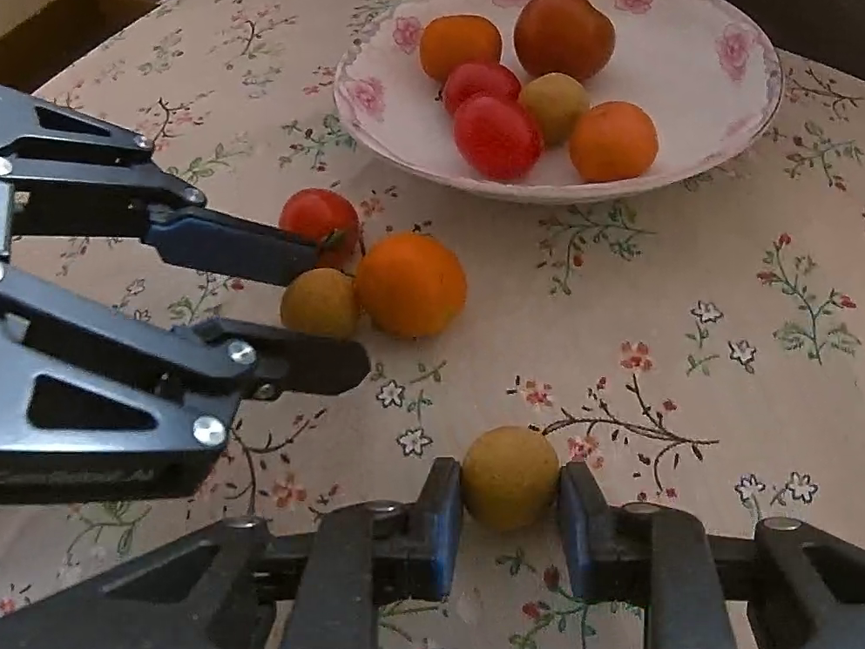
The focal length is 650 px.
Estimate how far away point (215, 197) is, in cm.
26.1
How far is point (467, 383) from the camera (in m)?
0.197
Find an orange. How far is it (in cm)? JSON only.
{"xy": [410, 284], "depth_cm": 19.1}
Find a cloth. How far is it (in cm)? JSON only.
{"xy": [841, 327], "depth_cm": 19.4}
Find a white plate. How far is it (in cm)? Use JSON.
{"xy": [691, 60], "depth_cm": 27.0}
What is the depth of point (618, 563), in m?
0.100
